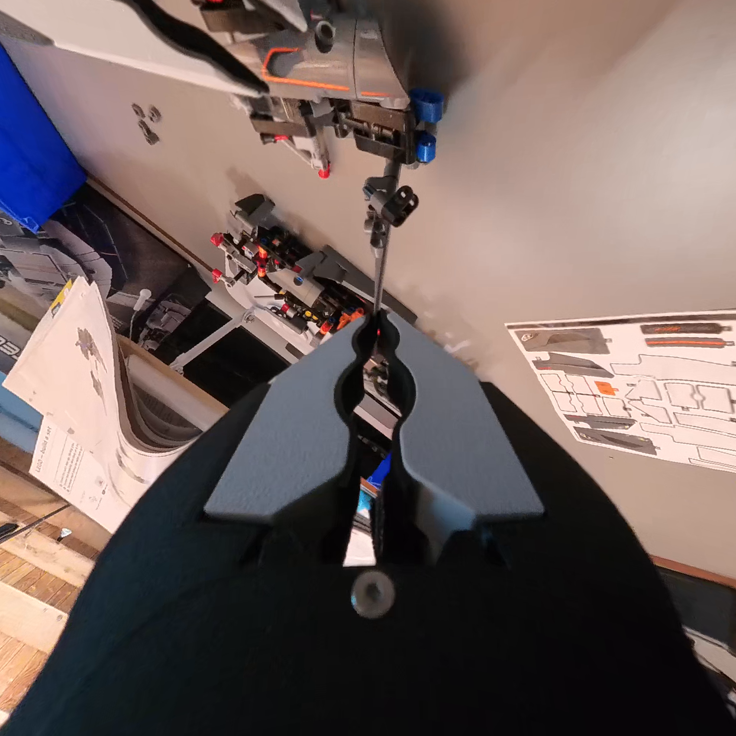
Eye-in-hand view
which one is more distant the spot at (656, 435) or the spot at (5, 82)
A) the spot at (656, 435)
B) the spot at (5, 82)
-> B)
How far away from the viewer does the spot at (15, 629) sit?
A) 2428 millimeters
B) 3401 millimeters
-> B)
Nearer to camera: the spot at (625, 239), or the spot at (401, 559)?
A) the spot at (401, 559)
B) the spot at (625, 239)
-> A)
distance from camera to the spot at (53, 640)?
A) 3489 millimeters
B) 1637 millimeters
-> A)
